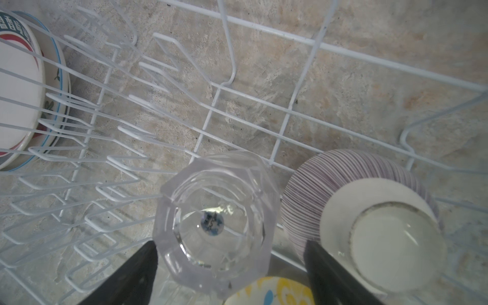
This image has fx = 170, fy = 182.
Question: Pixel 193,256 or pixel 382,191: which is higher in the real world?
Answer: Pixel 193,256.

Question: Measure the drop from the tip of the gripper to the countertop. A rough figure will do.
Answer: 106 millimeters.

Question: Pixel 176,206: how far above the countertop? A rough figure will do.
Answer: 113 millimeters.

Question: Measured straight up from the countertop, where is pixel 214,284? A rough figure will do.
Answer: 115 millimeters.

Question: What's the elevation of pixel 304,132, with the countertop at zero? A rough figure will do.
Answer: 0 millimeters.

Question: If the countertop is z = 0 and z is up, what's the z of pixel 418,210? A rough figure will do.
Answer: 85 millimeters.

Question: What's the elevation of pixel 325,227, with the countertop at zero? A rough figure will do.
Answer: 69 millimeters.

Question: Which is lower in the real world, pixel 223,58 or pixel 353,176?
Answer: Pixel 223,58.

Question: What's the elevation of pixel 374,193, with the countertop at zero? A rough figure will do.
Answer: 79 millimeters.

